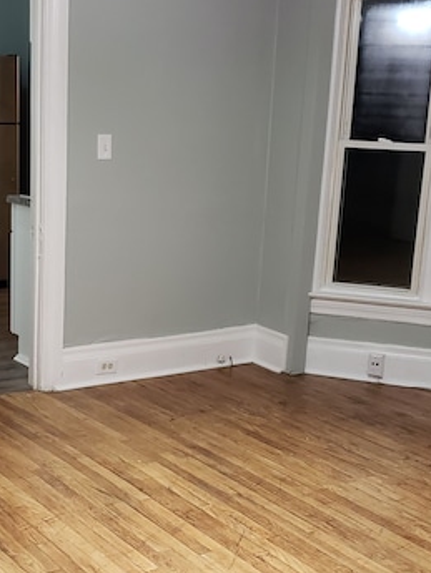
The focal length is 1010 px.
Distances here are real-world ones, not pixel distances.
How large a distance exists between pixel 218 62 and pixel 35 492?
260 centimetres

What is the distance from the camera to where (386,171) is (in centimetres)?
558

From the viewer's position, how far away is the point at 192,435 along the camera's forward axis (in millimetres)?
4647

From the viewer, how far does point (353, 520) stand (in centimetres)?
382

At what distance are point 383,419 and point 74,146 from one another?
203 centimetres

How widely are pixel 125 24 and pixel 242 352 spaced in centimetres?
196

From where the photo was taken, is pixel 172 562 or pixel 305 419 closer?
pixel 172 562

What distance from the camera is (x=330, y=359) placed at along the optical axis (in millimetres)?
5689

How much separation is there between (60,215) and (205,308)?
1.07 metres

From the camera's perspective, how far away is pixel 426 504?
158 inches

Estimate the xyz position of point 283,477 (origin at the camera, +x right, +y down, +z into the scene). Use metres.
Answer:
(0.28, 0.80, 4.21)

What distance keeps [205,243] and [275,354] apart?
29.9 inches

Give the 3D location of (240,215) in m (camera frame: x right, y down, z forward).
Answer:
(0.14, -0.40, 5.70)

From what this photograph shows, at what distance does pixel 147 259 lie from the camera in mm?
5390

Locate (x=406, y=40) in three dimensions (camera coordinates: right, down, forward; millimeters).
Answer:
(996, -1283, 5437)

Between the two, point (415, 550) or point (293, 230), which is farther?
point (293, 230)

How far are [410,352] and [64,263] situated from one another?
1949 millimetres

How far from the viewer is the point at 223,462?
434 cm

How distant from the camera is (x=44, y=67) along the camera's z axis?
4872mm

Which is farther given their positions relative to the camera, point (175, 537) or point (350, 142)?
point (350, 142)

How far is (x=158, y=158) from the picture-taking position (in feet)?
17.5
